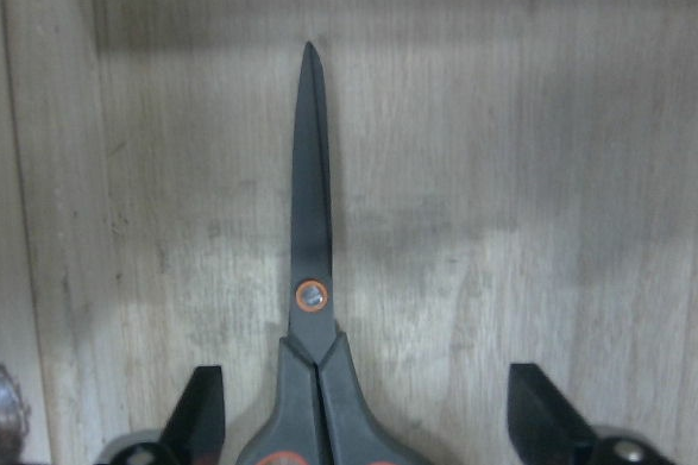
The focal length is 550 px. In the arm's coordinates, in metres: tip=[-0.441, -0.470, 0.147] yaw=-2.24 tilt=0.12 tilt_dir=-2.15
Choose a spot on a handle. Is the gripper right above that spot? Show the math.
Handle: pixel (295, 434)
Spot straight below the gripper: (350, 395)
Gap right in the image ≈ -0.019 m
Gap up in the image ≈ -0.013 m
Image right, in the arm's axes = (cos(yaw), sin(yaw)) = (cos(-2.24), sin(-2.24)) = (-0.620, -0.784)
Image up, in the arm's axes = (-sin(yaw), cos(yaw)) = (0.784, -0.620)
Move = gap right × image right + gap up × image up = -0.019 × (-0.620, -0.784) + (-0.013) × (0.784, -0.620) = (0.002, 0.023) m
Target = tip + move = (-0.441, -0.470) + (0.002, 0.023) = (-0.439, -0.447) m
Length of the move = √(0.002² + 0.023²) = 0.023 m
Lined up (within 0.02 m)? 0.023 ≥ 0.02, so no
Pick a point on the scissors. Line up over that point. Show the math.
Scissors: pixel (321, 427)
Spot straight below the gripper: (350, 395)
Gap right in the image ≈ -0.009 m
Gap up in the image ≈ -0.012 m
Image right, in the arm's axes = (cos(yaw), sin(yaw)) = (cos(-2.24), sin(-2.24)) = (-0.620, -0.784)
Image up, in the arm's axes = (-sin(yaw), cos(yaw)) = (0.784, -0.620)
Move = gap right × image right + gap up × image up = -0.009 × (-0.620, -0.784) + (-0.012) × (0.784, -0.620) = (-0.004, 0.014) m
Target = tip + move = (-0.441, -0.470) + (-0.004, 0.014) = (-0.445, -0.456) m
Length of the move = √((-0.004)² + 0.014²) = 0.015 m
Lined up already (within 0.02 m)? 0.015 < 0.02, so yes
